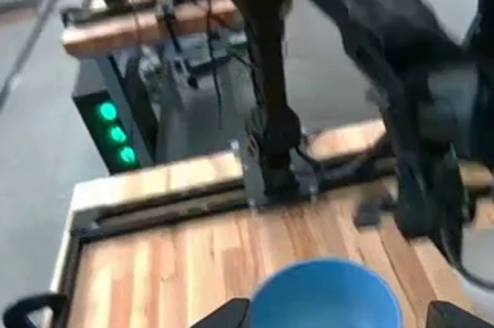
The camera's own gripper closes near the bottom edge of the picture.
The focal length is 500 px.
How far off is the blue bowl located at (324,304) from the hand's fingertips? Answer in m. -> 0.409m away.
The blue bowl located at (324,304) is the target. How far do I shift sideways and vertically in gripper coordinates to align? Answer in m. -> It's 0.011m right and 0.184m down in the gripper's frame.
